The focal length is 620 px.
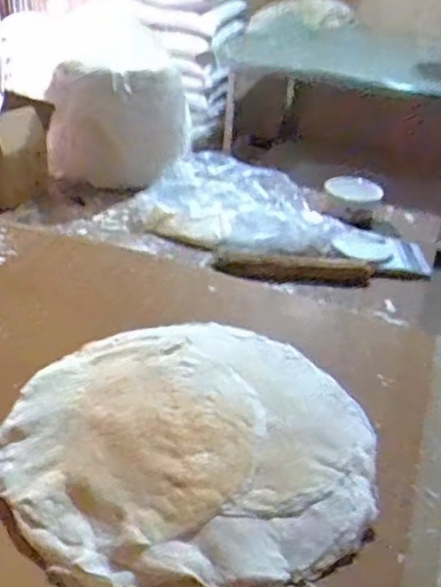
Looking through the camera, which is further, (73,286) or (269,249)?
(269,249)

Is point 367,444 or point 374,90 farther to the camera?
point 374,90

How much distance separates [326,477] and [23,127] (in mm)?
1149

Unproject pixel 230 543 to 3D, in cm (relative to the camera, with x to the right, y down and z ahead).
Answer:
(1.2, 29.7, 71.4)

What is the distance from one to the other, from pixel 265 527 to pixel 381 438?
26.5 cm

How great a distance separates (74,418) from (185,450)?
0.176 metres

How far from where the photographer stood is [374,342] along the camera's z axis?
114.9cm

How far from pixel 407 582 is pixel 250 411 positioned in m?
0.292

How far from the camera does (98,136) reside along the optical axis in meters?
1.652

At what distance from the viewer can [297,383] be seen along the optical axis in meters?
0.970

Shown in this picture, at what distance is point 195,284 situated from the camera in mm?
1255

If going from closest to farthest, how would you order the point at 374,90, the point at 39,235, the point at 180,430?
the point at 180,430, the point at 39,235, the point at 374,90

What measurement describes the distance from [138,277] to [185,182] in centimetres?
47.0

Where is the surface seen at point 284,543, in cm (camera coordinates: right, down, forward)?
(7.8, 30.4, 73.3)

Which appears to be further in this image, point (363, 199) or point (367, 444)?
point (363, 199)

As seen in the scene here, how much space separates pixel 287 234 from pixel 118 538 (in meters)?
0.925

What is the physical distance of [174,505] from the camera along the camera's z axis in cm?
73.2

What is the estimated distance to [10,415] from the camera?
867 millimetres

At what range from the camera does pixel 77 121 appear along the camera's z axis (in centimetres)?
163.2

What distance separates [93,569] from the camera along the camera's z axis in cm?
67.9

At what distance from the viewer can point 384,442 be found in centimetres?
91.2

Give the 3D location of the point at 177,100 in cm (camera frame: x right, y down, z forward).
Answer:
(-11.9, -51.7, 170.9)

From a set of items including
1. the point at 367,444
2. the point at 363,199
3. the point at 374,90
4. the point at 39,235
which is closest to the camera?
the point at 367,444
